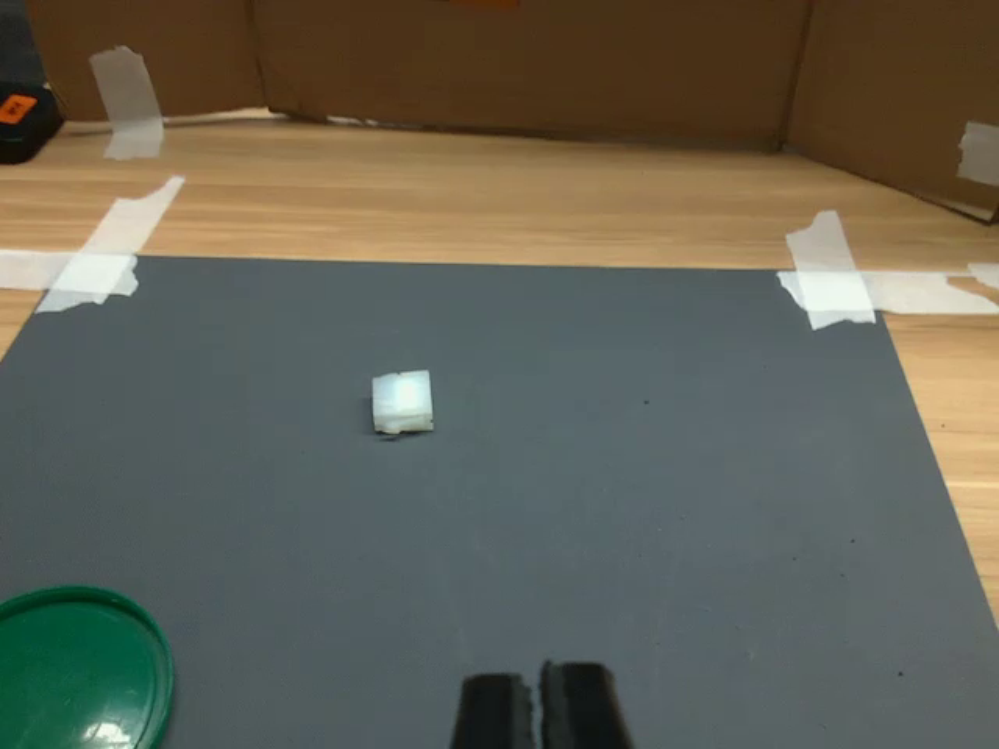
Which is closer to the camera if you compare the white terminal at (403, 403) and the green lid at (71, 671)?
The green lid
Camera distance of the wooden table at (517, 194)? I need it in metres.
0.531 metres
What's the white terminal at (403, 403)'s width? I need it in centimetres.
2.4 centimetres
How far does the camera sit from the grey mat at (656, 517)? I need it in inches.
14.2 inches
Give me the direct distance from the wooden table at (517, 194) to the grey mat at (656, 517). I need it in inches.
9.3 inches
